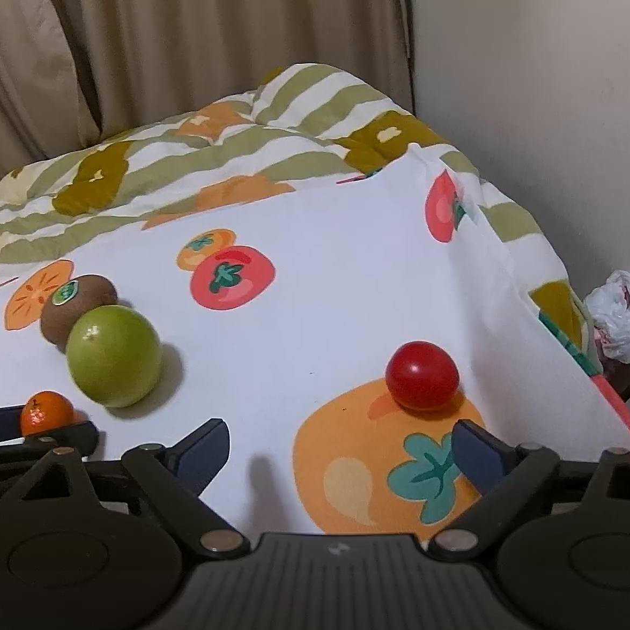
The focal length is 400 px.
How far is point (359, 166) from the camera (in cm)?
68.6
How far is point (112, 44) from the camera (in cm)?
84.2
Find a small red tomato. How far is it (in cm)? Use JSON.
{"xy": [421, 376], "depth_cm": 17.2}
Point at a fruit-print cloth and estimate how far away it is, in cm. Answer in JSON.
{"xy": [67, 199], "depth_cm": 77.9}
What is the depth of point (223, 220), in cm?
31.1
